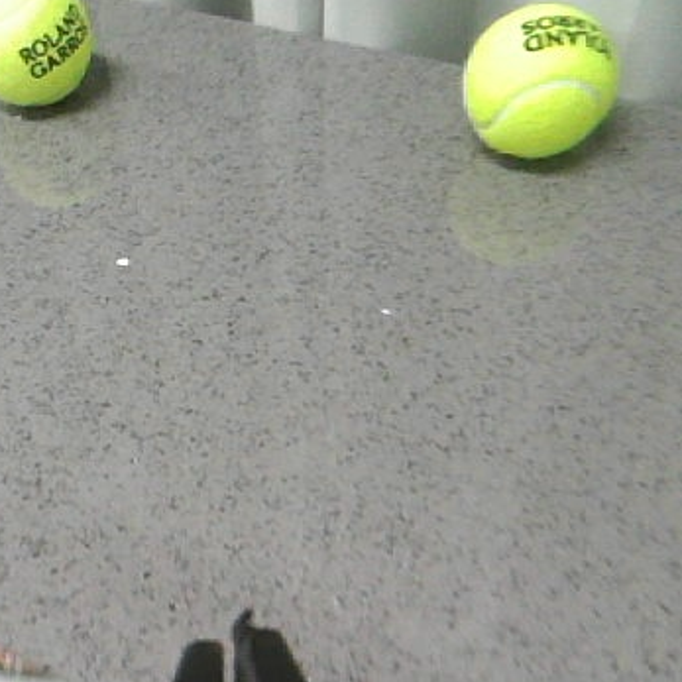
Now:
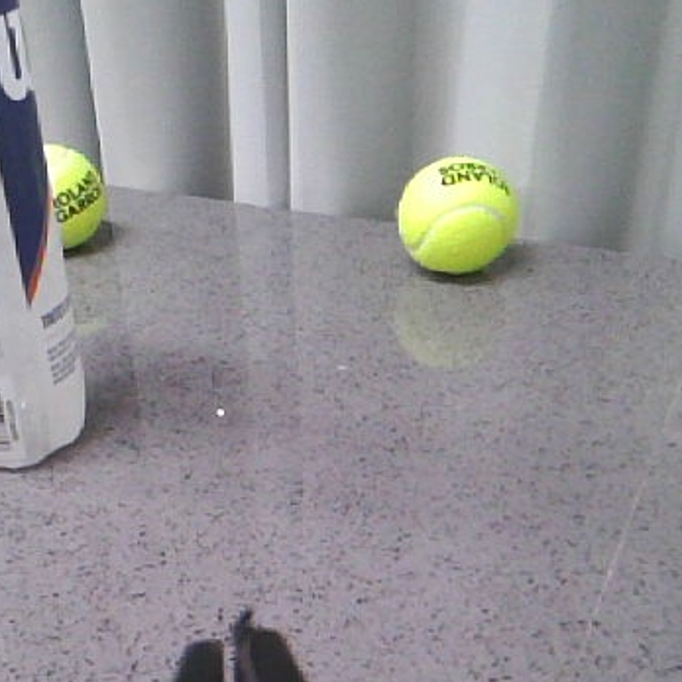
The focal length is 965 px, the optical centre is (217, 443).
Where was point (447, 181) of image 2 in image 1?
[531, 45]
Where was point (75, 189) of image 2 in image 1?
[54, 34]
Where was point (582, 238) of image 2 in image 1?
out of view
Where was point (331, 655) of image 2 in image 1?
out of view
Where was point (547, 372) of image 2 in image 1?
[641, 325]
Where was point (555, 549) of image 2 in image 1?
[644, 620]
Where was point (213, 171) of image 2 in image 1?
out of view
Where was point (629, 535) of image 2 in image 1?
out of view
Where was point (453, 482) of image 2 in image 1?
[520, 506]
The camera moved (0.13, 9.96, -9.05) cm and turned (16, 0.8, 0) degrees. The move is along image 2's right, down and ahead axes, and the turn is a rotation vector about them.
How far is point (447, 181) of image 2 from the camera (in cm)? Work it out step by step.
Same point in image 1: (531, 45)
Lens distortion: small
Corrected for the turn = (531, 45) rotated by (-16, -0.8, 0) degrees = (495, 336)
Disparity in y = 336 − 181 = 155 px
Pixels from centre = 336 − 443 = -107 px
Depth = (focal length × move down − pixels from centre × move ahead) ÷ disparity = (965 × 9.96 − (-107) × (-9.05)) ÷ 155 = (9611.4 − 968.35) ÷ 155 = 8643.05 ÷ 155 = 55.8 cm
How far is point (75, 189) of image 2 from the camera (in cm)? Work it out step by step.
Same point in image 1: (54, 34)
Lens distortion: small
Corrected for the turn = (54, 34) rotated by (-16, -0.8, 0) degrees = (52, 324)
Disparity in y = 324 − 189 = 135 px
Pixels from centre = 324 − 443 = -119 px
Depth = (focal length × move down − pixels from centre × move ahead) ÷ disparity = (965 × 9.96 − (-119) × (-9.05)) ÷ 135 = (9611.4 − 1076.95) ÷ 135 = 8534.45 ÷ 135 = 63.2 cm
